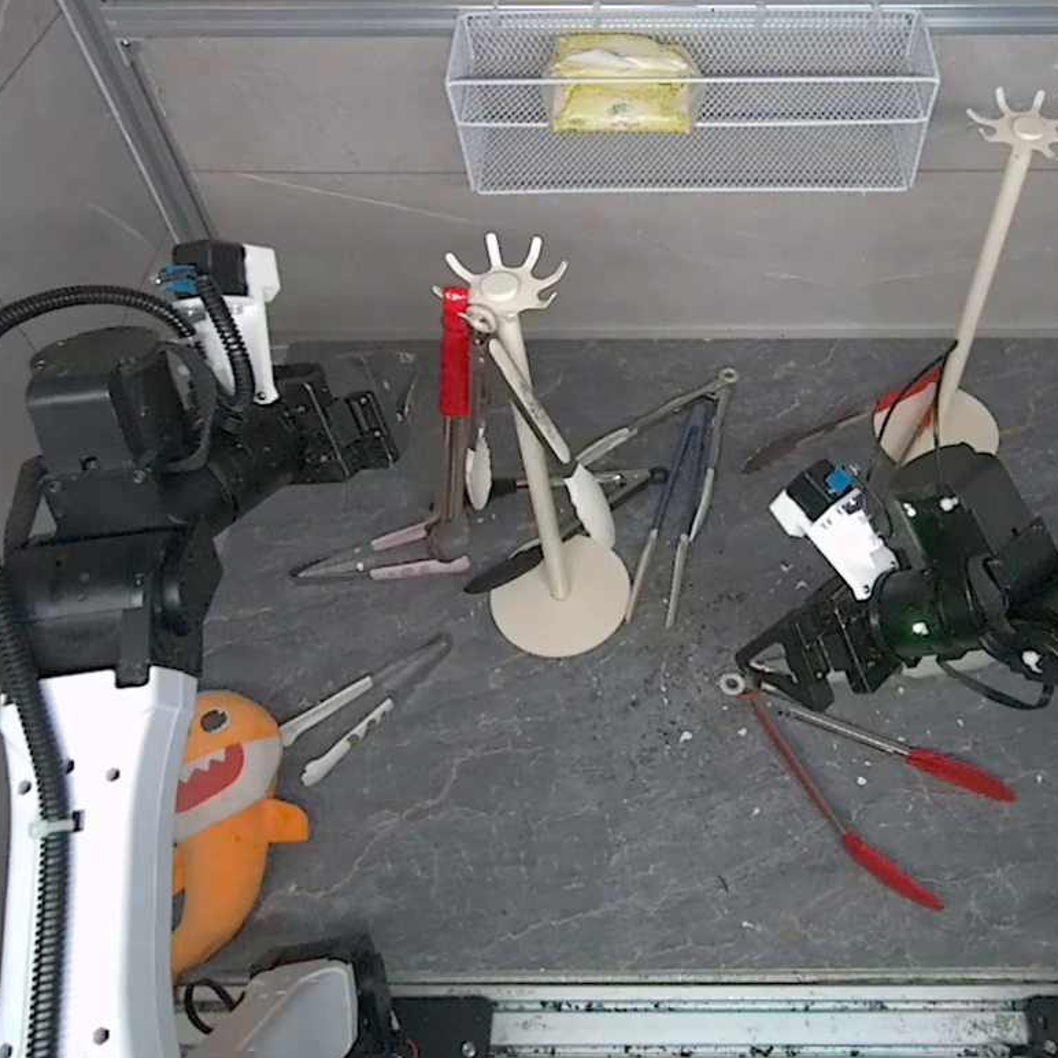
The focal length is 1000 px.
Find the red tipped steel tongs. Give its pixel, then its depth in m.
(954, 772), 0.909 m
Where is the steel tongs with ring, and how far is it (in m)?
(725, 377), 1.176 m
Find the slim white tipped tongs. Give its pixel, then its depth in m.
(292, 728), 0.906 m
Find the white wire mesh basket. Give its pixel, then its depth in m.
(842, 107), 0.906 m
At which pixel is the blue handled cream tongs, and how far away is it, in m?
(703, 444), 1.119 m
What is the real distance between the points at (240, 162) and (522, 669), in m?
0.62
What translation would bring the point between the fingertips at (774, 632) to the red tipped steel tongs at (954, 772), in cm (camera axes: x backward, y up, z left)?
-16.3, -16.1, -18.0
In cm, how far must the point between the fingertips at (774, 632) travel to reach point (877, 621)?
11.2
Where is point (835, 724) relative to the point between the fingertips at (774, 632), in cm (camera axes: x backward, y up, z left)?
-16.2, -11.7, -7.2
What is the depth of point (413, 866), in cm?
84.3
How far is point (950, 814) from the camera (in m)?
0.87
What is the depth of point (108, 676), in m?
0.42
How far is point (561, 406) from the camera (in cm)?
117.4
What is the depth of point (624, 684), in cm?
94.7
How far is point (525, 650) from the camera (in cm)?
96.7
